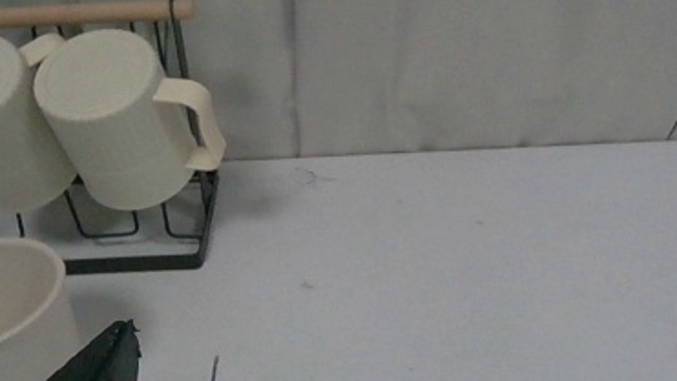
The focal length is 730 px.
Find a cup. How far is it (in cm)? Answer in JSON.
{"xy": [110, 102], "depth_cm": 42.2}
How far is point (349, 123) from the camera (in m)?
0.638
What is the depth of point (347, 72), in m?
0.599
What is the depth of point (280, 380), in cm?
43.4
